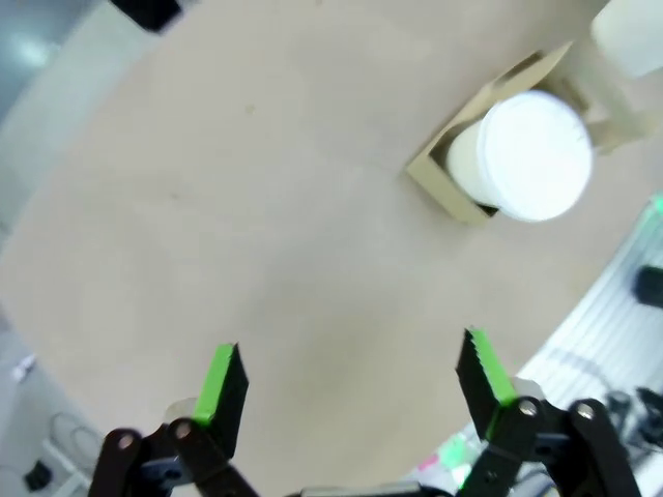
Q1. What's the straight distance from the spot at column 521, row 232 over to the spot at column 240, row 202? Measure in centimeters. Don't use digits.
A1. Thirty-two centimetres

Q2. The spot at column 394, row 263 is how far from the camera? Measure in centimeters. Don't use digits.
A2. Forty centimetres

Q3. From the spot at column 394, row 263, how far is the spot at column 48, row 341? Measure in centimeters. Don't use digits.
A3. Forty-eight centimetres

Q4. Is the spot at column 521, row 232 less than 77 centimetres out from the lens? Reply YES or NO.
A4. YES

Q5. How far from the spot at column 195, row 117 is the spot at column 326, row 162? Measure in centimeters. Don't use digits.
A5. Sixteen centimetres

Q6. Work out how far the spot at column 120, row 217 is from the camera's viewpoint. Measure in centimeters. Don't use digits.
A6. Forty centimetres

